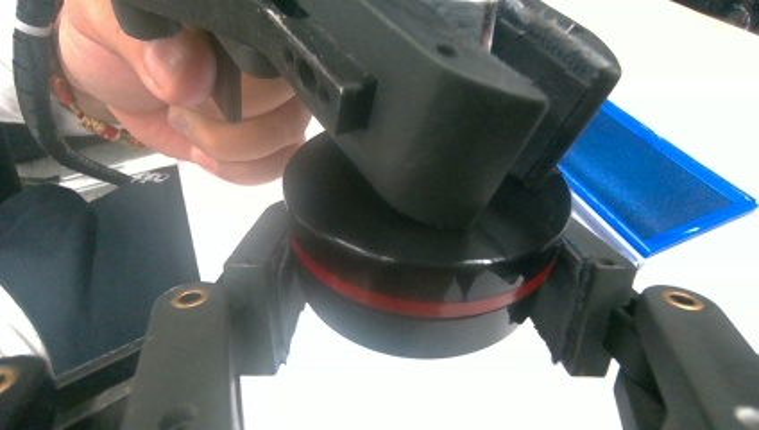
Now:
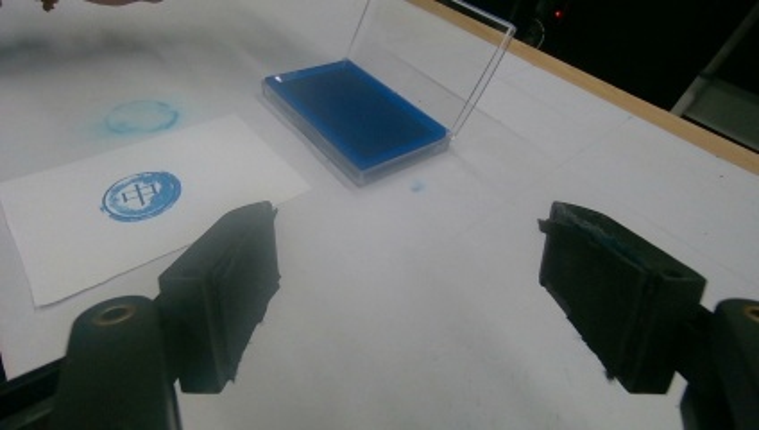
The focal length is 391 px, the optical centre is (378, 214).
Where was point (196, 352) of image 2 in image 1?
on the gripper
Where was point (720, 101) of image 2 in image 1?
out of view
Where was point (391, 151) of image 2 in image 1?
[678, 231]
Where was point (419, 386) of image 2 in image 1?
out of view
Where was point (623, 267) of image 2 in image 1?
on the gripper
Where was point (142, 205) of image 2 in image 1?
hidden
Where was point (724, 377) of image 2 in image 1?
on the gripper
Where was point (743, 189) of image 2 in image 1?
out of view
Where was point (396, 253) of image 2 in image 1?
hidden
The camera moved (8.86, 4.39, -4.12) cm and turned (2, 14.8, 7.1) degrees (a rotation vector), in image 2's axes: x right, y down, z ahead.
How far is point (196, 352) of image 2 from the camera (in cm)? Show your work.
Match in image 1: it moves with the camera, so can't triangulate
Depth ≈ 6.7 cm
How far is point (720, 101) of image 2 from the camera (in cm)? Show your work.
Match in image 1: out of view, so can't triangulate
Depth ≈ 133.9 cm
